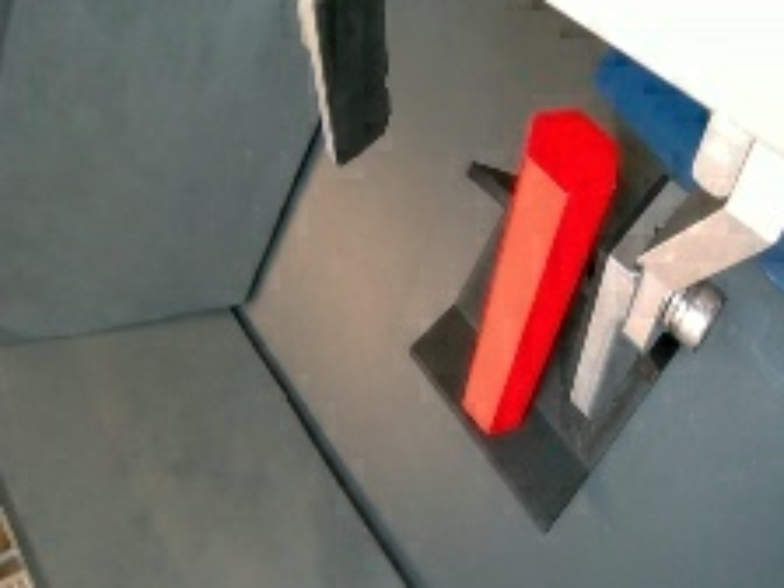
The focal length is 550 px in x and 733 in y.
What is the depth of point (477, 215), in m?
0.359
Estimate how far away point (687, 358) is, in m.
0.302
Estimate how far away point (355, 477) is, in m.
0.431
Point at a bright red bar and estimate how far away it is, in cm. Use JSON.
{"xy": [561, 201], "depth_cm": 20.9}
